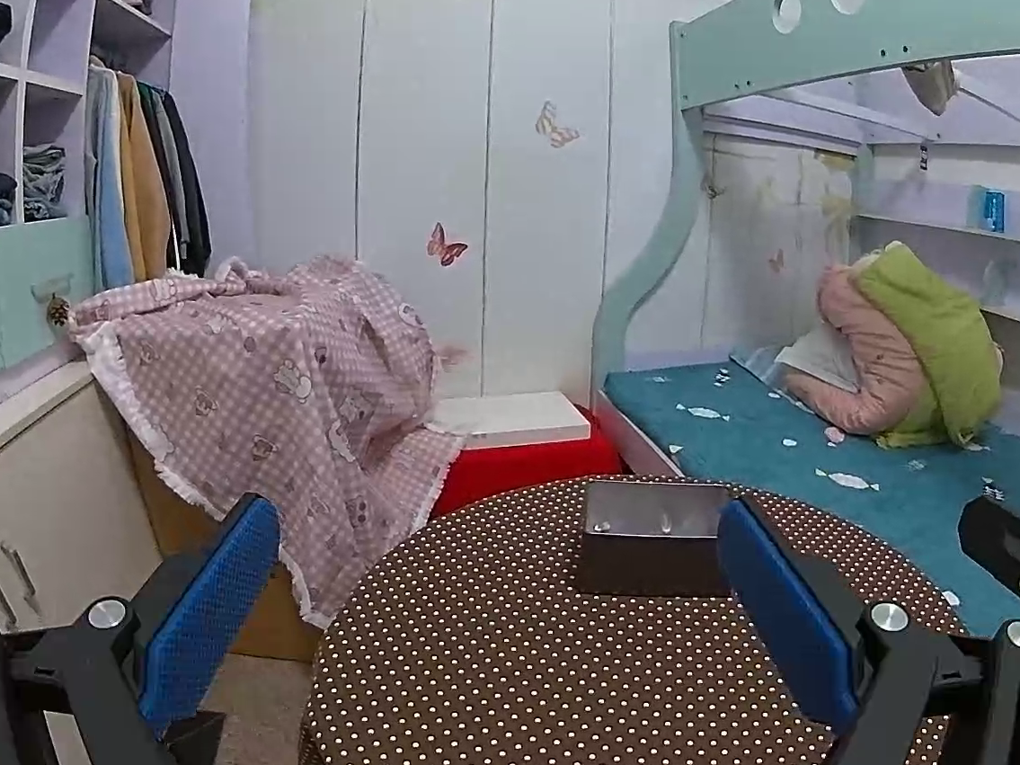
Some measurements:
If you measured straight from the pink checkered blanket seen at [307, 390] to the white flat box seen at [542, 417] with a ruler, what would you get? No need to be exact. 34 inches
